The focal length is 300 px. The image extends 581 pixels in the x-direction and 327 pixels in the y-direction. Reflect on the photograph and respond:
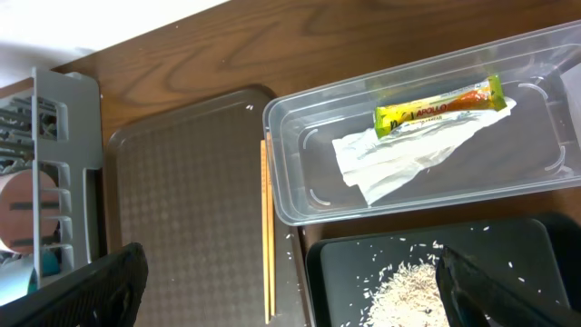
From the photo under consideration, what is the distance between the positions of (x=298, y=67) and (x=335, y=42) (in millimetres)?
61

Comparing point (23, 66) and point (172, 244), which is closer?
point (172, 244)

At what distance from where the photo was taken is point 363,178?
35.2 cm

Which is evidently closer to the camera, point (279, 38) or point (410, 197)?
point (410, 197)

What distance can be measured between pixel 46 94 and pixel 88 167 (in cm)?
12.0

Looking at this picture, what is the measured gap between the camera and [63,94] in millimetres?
452

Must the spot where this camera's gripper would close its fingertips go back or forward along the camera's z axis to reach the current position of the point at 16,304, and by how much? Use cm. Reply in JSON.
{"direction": "back", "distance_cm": 3.6}

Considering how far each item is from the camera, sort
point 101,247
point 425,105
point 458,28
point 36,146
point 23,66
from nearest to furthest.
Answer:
point 425,105 → point 458,28 → point 36,146 → point 101,247 → point 23,66

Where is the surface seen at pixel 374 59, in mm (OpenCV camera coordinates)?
(114, -136, 388)

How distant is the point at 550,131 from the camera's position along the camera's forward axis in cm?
31.8

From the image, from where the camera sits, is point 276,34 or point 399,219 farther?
point 276,34

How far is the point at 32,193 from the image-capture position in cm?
41.9

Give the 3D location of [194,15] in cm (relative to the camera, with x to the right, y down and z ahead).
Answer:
(-15.3, -23.9, 47.9)

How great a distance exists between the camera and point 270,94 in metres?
0.42

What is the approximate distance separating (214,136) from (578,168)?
436mm

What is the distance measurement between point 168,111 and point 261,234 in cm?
24.8

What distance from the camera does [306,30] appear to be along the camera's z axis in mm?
421

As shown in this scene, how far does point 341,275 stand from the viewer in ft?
1.19

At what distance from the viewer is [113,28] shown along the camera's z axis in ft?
1.59

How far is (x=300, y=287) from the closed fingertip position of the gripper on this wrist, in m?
0.30

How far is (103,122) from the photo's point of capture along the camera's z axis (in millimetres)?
504

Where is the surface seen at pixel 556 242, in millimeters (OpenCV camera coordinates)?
(280, 84, 304)

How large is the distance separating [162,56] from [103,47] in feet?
0.43

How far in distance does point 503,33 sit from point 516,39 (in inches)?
4.06

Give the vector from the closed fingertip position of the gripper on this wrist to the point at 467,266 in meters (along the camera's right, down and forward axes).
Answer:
(0.051, -0.005, -0.012)

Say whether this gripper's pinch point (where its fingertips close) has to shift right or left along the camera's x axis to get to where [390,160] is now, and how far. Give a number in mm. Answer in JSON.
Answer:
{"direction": "right", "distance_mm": 120}

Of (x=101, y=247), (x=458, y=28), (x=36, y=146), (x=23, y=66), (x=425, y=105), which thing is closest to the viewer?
(x=425, y=105)
